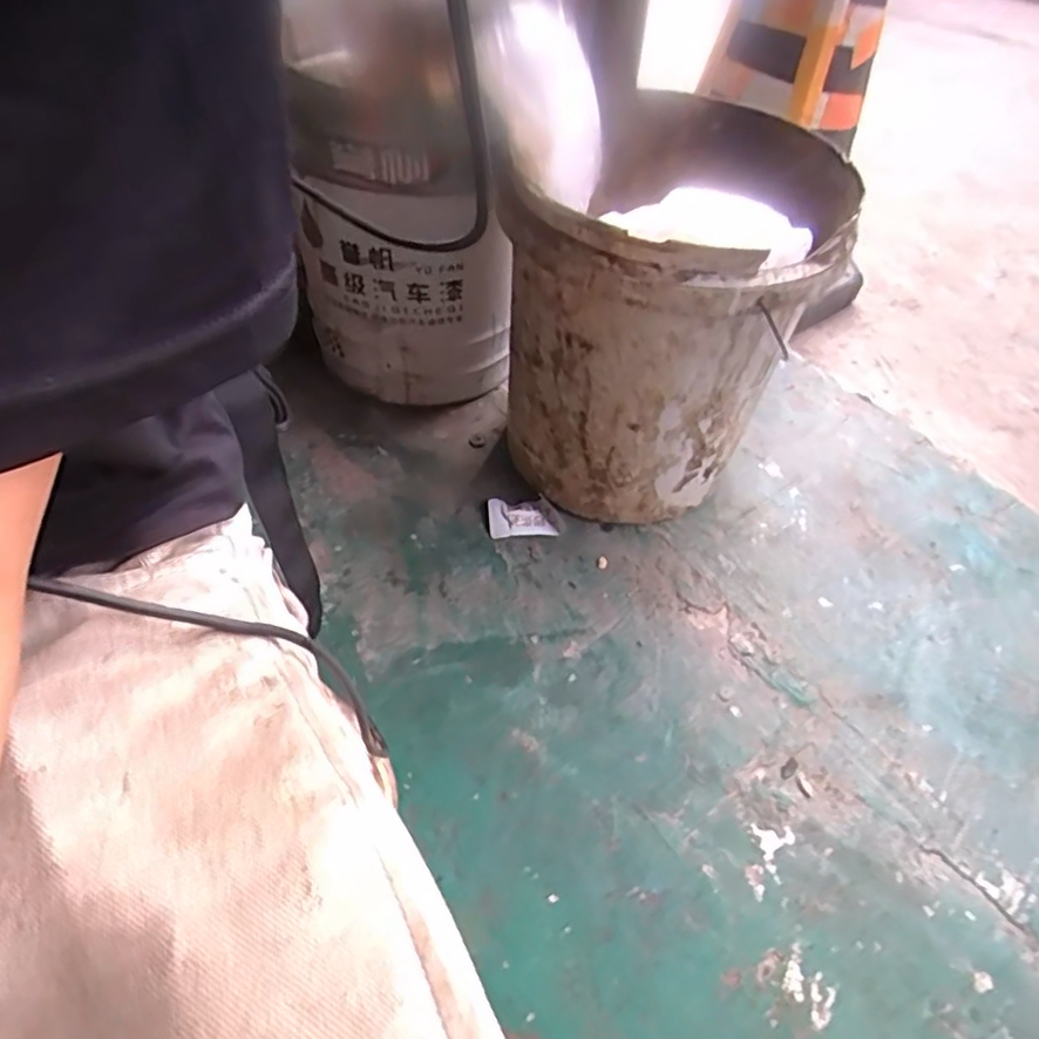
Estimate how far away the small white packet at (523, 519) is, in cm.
73.7
